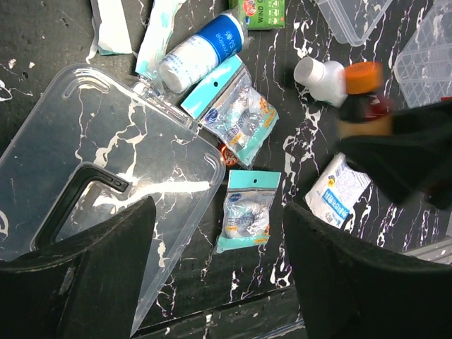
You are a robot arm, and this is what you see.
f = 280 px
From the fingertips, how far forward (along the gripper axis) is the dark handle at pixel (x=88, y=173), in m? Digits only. 0.055
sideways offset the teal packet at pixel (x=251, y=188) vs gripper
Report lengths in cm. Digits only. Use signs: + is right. +3.6
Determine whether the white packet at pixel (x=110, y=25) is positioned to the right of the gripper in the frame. no
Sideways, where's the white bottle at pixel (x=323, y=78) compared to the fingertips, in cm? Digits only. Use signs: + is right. +11.3
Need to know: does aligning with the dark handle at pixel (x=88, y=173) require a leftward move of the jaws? yes
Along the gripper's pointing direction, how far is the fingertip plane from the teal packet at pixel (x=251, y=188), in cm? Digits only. 10.4
